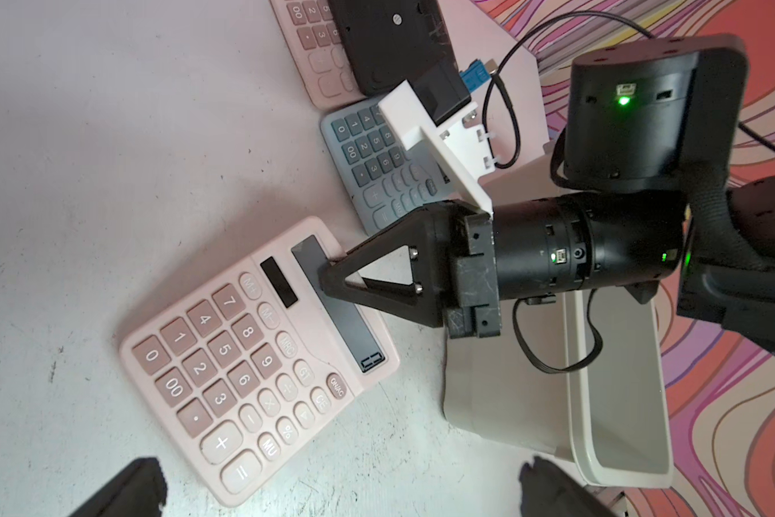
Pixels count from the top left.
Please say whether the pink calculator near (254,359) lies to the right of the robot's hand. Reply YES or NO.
NO

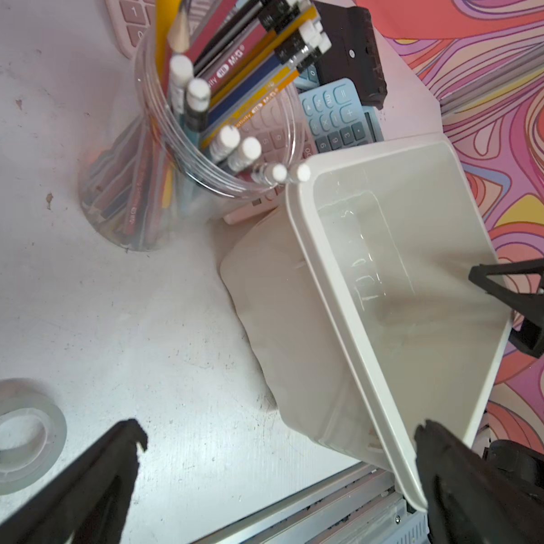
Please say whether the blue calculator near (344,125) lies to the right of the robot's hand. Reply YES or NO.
YES

